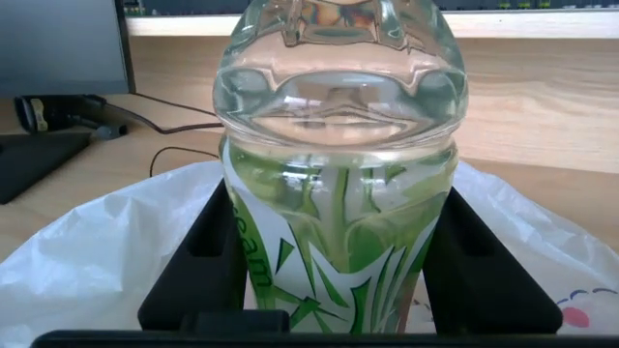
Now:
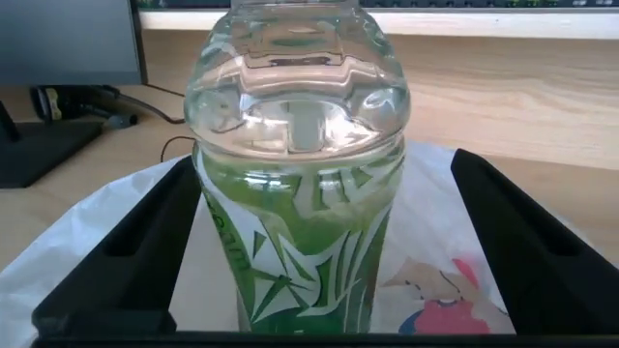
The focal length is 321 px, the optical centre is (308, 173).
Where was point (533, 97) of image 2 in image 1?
[535, 100]
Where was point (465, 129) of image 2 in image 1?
[466, 134]
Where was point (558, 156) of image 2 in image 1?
[562, 160]
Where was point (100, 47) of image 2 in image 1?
[85, 55]
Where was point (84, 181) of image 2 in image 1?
[69, 195]
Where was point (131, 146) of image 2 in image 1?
[119, 157]
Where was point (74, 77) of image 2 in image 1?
[58, 87]
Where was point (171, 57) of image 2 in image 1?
[161, 65]
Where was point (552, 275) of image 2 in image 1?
on the gripper
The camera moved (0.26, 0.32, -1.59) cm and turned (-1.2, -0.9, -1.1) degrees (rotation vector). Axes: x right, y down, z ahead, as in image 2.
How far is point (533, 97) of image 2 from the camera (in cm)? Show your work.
In image 1: (535, 100)
Lens distortion: small
With the camera's turn undone = (535, 100) rotated by (1.2, 0.9, 1.1) degrees = (545, 97)
Parallax in x = 545 - 533 = 12 px
Pixels from centre = 545 - 308 = 237 px
Depth = (focal length * move right - pixels from centre * move ahead) / parallax = (321 * 0.26 - 237 * (-1.59)) / 12 = (83.46 - (-376.83)) / 12 = 460.29 / 12 = 38.4 cm
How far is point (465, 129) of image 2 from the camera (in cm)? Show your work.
In image 1: (466, 134)
Lens distortion: small
With the camera's turn undone = (466, 134) rotated by (1.2, 0.9, 1.1) degrees = (474, 130)
Parallax in x = 474 - 465 = 9 px, too small to triangulate
Depth by eye ~ 42.6 cm
